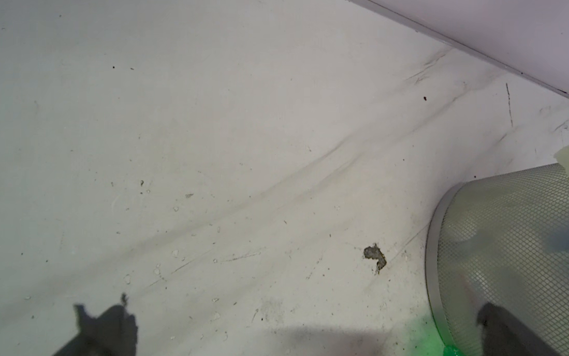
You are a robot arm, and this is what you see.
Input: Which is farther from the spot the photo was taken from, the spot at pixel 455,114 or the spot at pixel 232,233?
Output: spot at pixel 455,114
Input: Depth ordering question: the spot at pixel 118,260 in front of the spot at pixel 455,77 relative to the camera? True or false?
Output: True.
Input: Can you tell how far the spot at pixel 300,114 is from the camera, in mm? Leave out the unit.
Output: 338
